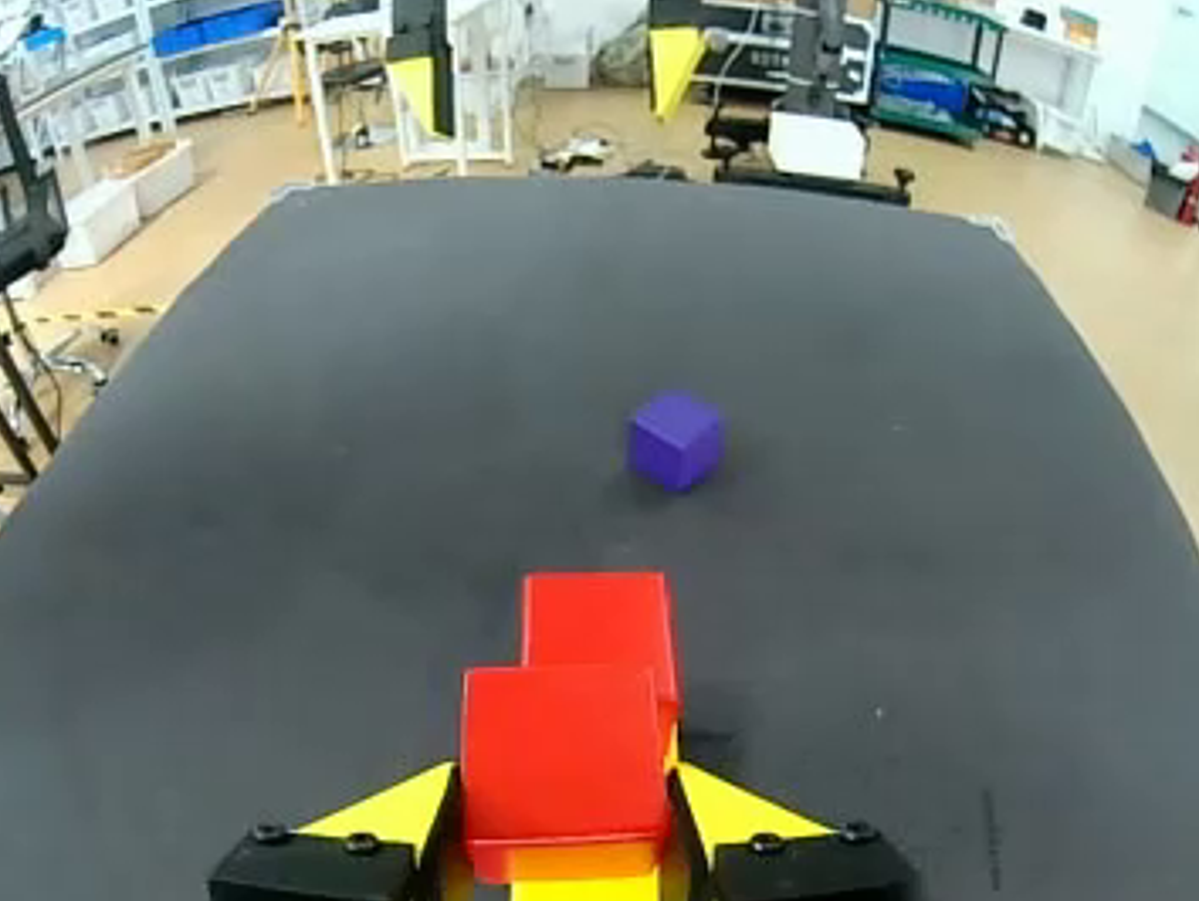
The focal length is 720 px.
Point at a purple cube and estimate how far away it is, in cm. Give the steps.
Position in the image: (679, 435)
Endpoints: (631, 418), (716, 461)
Size in pixels = √((716 − 631)² + (461 − 418)²) = 95 px
Physical size ≈ 4.4 cm
Depth = focal length × physical size ÷ size in pixels = 720 × 4.4 ÷ 95 = 33.3 cm
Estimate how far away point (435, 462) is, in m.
0.34
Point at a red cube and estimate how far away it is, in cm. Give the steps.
Position in the image: (563, 773)
Endpoints: (461, 776), (661, 771)
Size in pixels = √((661 − 461)² + (776 − 771)²) = 200 px
Physical size ≈ 3.0 cm
Depth = focal length × physical size ÷ size in pixels = 720 × 3.0 ÷ 200 = 10.8 cm
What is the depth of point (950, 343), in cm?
41.4
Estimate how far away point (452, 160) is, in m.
2.58
